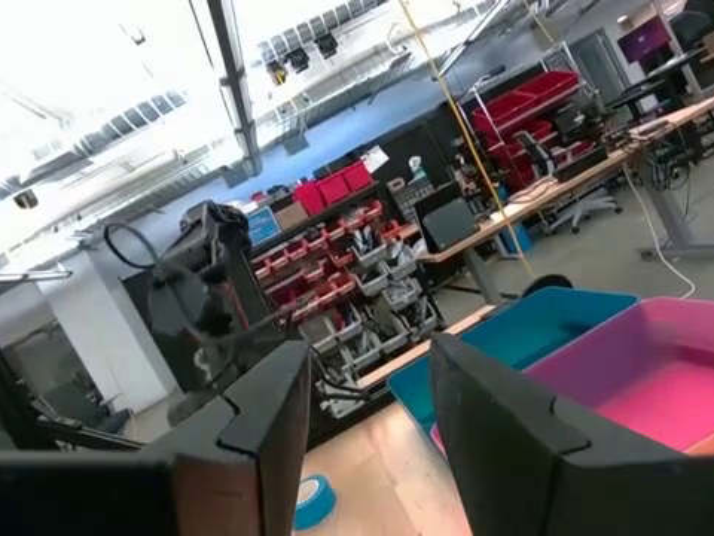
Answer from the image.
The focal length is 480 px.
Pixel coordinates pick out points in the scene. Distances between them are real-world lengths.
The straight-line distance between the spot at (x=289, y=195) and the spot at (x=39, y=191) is 2.9 m.
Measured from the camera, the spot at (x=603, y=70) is 5.1 m away.
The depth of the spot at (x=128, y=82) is 3.4 m.
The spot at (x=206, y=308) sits 0.5 m from the camera.
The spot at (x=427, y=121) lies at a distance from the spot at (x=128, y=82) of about 2.9 m.
